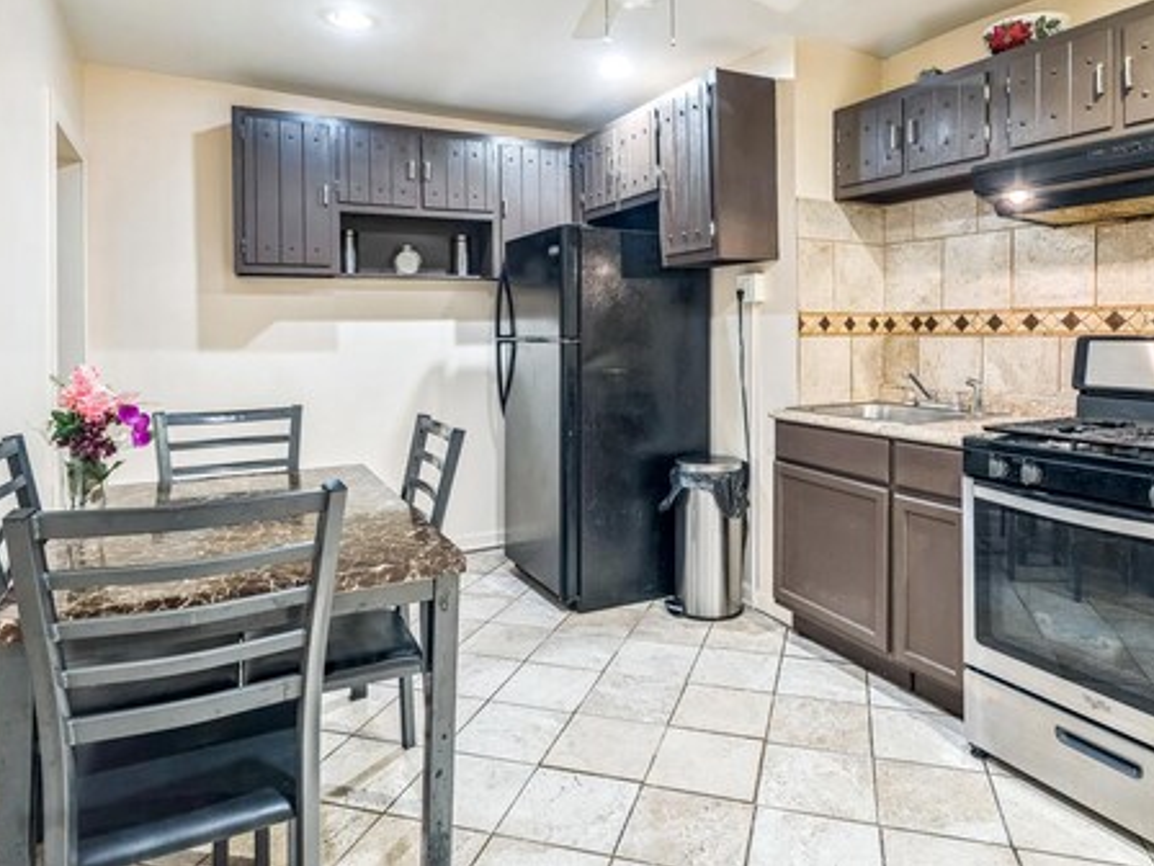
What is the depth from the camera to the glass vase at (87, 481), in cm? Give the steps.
Edge pixels: (82, 461), (82, 509)
Actual span across the line of sight: about 10.9 cm
Apparent span = 509 - 461 = 48 px
Focal length: about 790 px
Depth = focal length * actual span / apparent span = 790 * 10.9 / 48 = 179.4 cm
